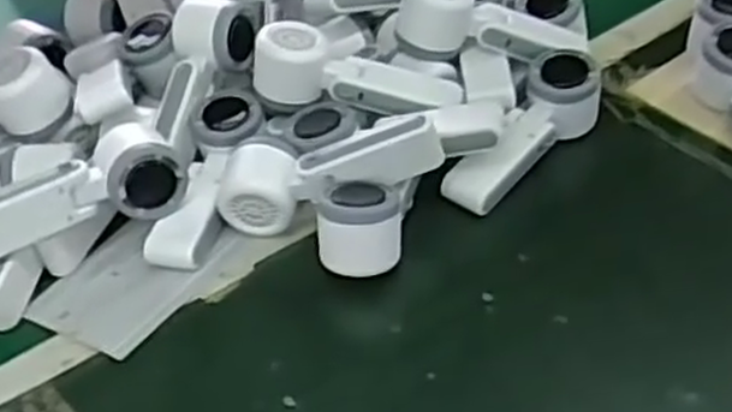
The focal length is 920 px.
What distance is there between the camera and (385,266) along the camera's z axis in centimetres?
65.2

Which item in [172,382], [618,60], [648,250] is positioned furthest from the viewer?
[618,60]

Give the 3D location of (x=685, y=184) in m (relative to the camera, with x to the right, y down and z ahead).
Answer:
(0.247, -0.016, 0.712)

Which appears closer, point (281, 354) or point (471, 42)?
point (281, 354)

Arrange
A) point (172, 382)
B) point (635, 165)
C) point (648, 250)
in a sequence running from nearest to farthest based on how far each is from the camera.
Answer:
point (172, 382) → point (648, 250) → point (635, 165)

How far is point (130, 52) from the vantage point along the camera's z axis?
79.6 centimetres

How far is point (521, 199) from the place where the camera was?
27.75 inches

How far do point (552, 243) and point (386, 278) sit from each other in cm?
12.5

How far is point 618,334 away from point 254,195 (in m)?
0.27

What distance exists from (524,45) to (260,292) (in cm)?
30.3

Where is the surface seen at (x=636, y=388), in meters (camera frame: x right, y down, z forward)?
(0.175, 0.118, 0.584)

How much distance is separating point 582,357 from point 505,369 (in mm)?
51

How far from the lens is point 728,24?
29.79 inches

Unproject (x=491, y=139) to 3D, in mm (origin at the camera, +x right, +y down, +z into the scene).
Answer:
(92, -48, 680)

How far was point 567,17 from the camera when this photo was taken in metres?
0.81

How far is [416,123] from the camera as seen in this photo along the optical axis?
2.171 ft

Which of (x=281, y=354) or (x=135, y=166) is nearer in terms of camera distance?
(x=281, y=354)

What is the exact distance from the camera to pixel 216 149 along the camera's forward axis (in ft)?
2.42

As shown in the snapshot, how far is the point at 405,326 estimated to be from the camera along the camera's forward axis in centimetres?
62.5

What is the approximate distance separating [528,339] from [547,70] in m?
0.25

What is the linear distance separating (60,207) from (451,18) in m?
0.34

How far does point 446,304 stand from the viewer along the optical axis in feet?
2.09

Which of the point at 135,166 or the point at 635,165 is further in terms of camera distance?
the point at 635,165
